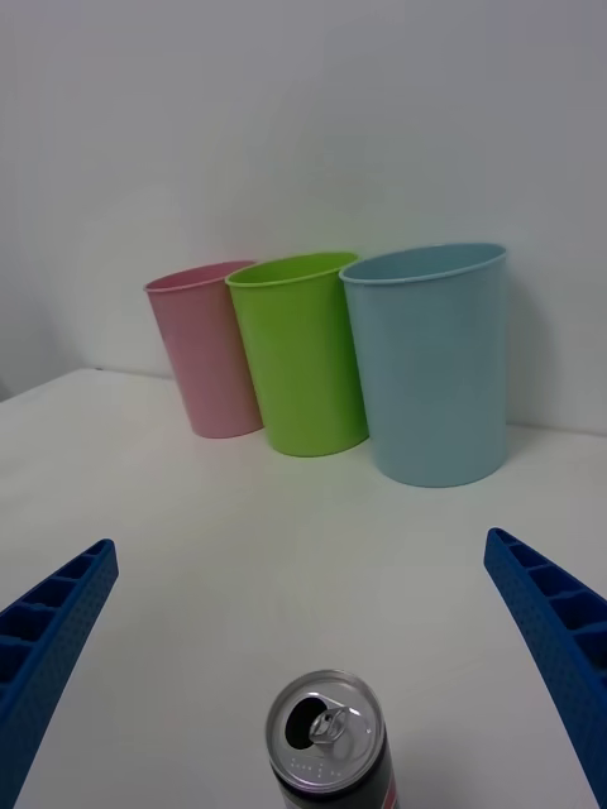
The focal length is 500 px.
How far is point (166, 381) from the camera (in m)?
0.996
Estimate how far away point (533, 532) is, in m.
0.435
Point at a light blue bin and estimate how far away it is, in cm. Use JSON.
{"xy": [430, 368], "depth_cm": 46.3}
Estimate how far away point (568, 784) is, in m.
0.262
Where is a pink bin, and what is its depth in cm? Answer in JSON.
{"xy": [209, 354], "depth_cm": 66.0}
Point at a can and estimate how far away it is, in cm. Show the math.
Location: (330, 754)
Opposite edges: (269, 755), (386, 734)
Apparent size = sqrt((386 - 269)^2 + (755 - 734)^2) = 119 px
Real size: about 5.0 cm
Distance from the camera = focal length * real size / apparent size = 500 * 5.0 / 119 = 21.0 cm
